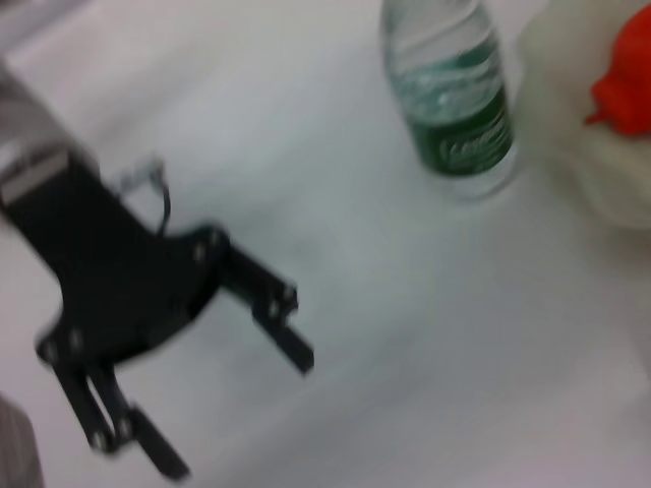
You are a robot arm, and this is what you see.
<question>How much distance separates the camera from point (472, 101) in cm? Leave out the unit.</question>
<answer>31.9</answer>
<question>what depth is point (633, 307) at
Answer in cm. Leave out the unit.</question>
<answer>32.7</answer>
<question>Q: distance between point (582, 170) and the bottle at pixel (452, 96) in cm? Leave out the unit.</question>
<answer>10.8</answer>
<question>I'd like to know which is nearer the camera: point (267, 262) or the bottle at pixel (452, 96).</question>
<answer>bottle at pixel (452, 96)</answer>
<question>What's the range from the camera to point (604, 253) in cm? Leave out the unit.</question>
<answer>34.7</answer>
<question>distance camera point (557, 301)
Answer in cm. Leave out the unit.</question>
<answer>34.3</answer>
